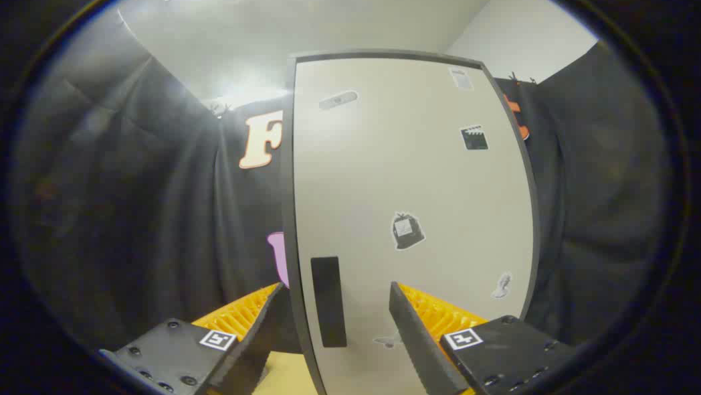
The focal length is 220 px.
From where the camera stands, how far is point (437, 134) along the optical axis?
0.868 feet

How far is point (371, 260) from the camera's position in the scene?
23.7cm

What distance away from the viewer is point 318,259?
235 mm

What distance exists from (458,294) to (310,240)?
20.2 centimetres

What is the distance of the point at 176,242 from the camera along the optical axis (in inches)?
24.78

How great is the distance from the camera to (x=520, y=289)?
22.7cm

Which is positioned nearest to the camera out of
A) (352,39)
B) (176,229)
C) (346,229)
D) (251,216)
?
(346,229)

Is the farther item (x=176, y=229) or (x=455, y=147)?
(x=176, y=229)

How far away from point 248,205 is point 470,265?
0.84 m

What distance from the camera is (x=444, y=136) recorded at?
0.26 metres

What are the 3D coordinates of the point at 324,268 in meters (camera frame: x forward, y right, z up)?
(0.233, -0.029, -0.092)

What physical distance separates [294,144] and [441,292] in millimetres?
278

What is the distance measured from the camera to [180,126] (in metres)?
0.65

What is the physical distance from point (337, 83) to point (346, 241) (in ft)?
0.81

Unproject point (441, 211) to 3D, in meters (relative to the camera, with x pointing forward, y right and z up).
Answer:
(0.247, 0.109, -0.020)

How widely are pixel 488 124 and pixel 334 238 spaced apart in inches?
11.55

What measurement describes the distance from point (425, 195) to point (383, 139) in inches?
3.69

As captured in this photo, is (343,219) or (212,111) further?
(212,111)

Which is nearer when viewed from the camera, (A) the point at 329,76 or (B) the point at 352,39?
(A) the point at 329,76

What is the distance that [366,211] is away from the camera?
0.808 ft

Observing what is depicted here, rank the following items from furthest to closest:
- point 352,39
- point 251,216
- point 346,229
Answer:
1. point 352,39
2. point 251,216
3. point 346,229

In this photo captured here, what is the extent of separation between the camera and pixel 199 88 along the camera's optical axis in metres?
1.59

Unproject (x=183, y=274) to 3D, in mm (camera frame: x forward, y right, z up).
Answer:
(621, -651, -348)
